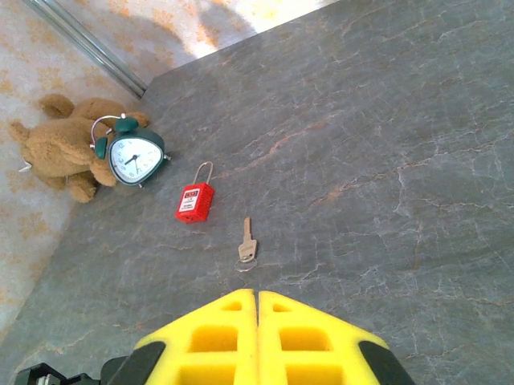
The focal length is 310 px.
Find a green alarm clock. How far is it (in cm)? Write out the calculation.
Position in the image: (134, 154)
Edges: (109, 163), (144, 128)
Size in pixels = √((144 - 109)² + (163 - 128)²) = 49 px
Physical size ≈ 7.4 cm
Depth = focal length × physical size / size in pixels = 310 × 7.4 / 49 = 46.8 cm
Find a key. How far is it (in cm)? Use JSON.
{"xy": [246, 249], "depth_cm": 32.7}
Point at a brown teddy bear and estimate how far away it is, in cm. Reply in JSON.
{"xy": [58, 152], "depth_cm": 52.7}
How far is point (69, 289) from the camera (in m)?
0.487
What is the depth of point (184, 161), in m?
0.489
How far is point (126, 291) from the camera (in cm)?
40.6
